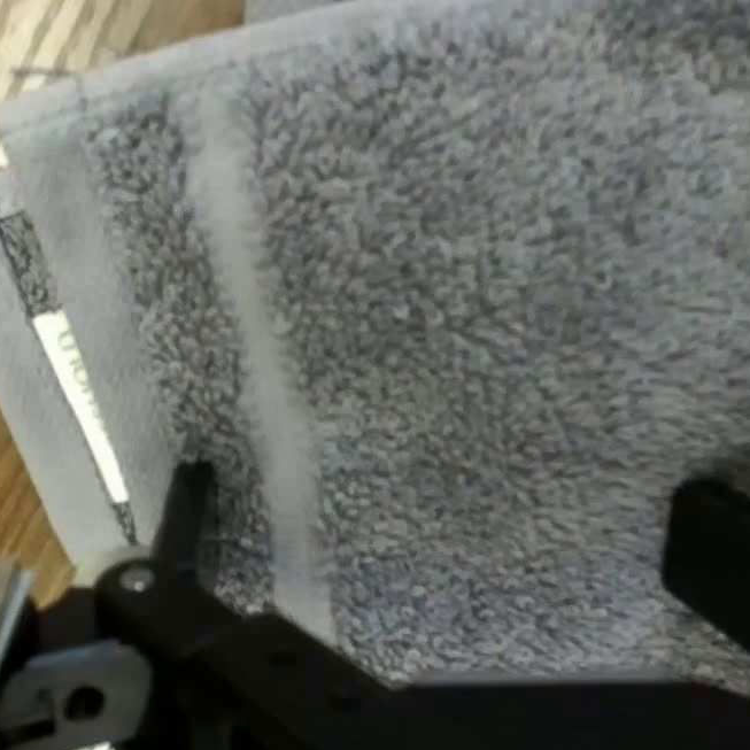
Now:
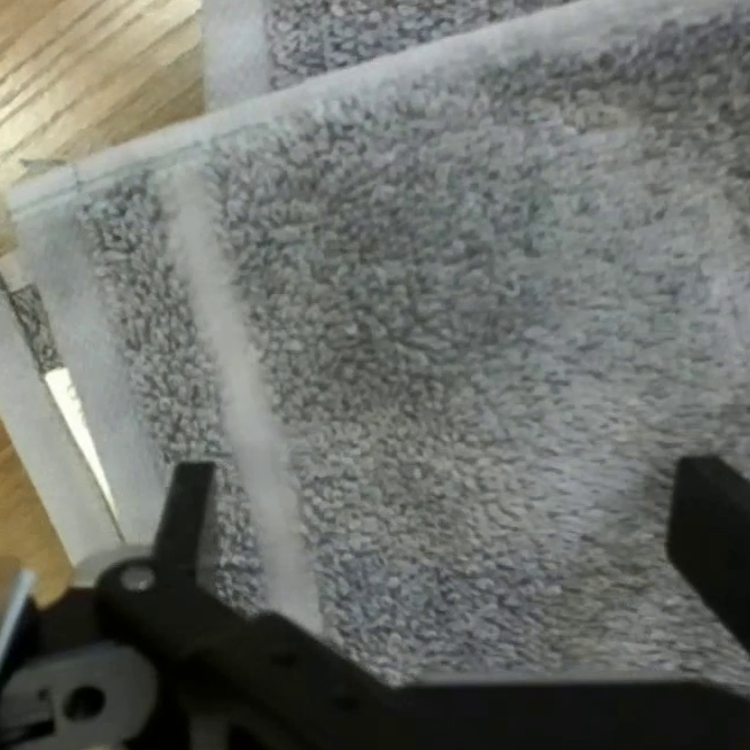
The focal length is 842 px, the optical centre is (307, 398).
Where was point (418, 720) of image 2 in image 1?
on the gripper
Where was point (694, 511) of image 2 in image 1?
on the gripper
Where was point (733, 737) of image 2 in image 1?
on the gripper
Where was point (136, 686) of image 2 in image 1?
on the gripper
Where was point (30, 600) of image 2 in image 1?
on the gripper
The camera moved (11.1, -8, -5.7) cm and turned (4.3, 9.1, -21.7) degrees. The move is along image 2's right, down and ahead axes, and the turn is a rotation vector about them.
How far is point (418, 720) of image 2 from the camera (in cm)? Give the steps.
In image 1: it moves with the camera, so can't triangulate
Depth by eye ≈ 7.8 cm
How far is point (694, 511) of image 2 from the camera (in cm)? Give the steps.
In image 1: it moves with the camera, so can't triangulate
Depth by eye ≈ 15.3 cm
